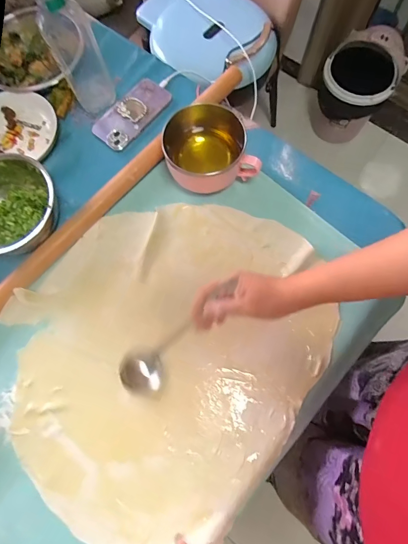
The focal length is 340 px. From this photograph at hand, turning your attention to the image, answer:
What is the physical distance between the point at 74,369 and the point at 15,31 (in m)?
0.736

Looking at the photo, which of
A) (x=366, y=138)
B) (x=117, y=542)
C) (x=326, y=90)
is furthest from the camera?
(x=366, y=138)

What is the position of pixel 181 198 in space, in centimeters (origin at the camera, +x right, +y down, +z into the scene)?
(-4.0, -13.3, 60.4)

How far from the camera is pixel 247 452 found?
1.648 feet

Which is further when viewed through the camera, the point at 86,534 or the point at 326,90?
the point at 326,90

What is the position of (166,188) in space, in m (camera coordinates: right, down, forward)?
(-0.067, -0.150, 0.602)

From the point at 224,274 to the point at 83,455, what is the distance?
34.6 cm

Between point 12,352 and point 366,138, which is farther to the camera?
point 366,138

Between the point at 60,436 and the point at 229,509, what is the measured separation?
0.264m

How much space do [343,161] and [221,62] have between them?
2.960 feet

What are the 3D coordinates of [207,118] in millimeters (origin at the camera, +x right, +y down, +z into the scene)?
(6, -262, 567)

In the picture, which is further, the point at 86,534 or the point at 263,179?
the point at 263,179

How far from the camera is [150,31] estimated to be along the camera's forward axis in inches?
38.69

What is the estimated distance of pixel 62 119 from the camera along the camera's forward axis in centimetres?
66.6

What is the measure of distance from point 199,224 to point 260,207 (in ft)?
0.364

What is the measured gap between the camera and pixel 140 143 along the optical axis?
24.88 inches

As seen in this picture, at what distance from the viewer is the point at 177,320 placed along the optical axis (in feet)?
1.821

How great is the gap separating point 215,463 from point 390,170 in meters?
1.527

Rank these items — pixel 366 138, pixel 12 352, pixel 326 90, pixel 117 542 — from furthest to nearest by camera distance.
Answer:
pixel 366 138
pixel 326 90
pixel 12 352
pixel 117 542

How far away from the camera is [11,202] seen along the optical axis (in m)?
0.609

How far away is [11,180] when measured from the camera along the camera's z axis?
0.612 meters

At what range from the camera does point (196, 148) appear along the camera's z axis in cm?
60.1

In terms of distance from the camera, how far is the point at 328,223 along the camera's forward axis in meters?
0.585
